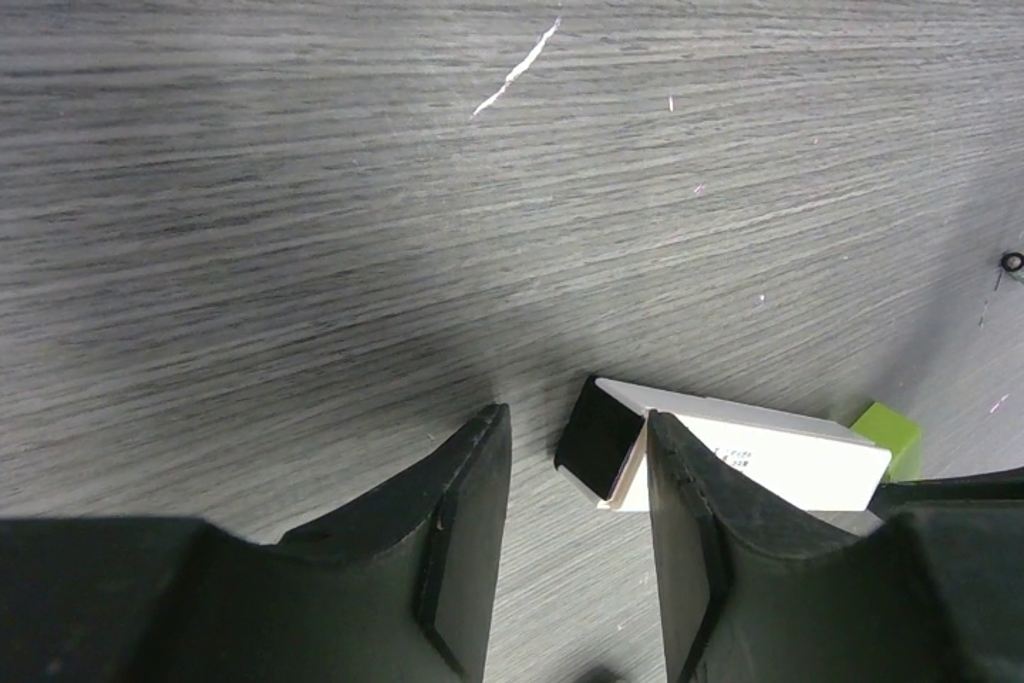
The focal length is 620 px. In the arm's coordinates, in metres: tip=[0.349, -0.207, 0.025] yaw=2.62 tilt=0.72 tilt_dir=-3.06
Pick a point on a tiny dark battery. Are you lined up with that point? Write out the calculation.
Tiny dark battery: pixel (1013, 262)
Going straight down, the gripper lands at: (542, 394)
Gap right in the image ≈ 0.285 m
Gap up in the image ≈ -0.024 m, ignoring height (the point only appears above the landing spot because of the viewpoint)
Image right, in the arm's axes = (cos(yaw), sin(yaw)) = (cos(2.62), sin(2.62)) = (-0.867, 0.498)
Image up, in the arm's axes = (-sin(yaw), cos(yaw)) = (-0.498, -0.867)
Move = gap right × image right + gap up × image up = 0.285 × (-0.867, 0.498) + (-0.024) × (-0.498, -0.867) = (-0.235, 0.163) m
New position = tip + move = (0.349, -0.207) + (-0.235, 0.163) = (0.114, -0.044) m
Distance to move = √((-0.235)² + 0.163²) = 0.286 m
Lined up (within 0.02 m)? 0.286 ≥ 0.02, so no
